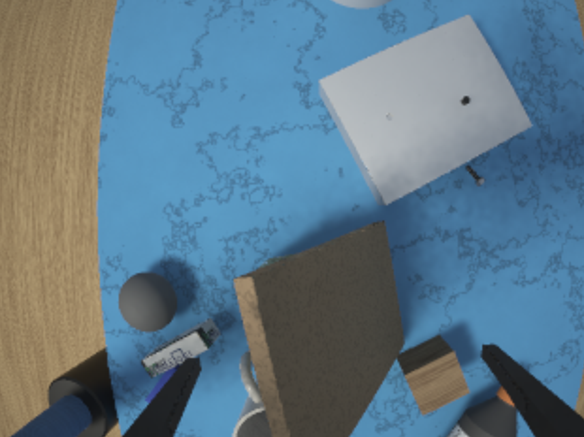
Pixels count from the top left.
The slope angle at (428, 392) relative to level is 1°.
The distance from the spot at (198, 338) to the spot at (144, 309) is 54 millimeters.
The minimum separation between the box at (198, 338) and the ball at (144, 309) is 16 millimeters.
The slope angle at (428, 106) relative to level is 0°.
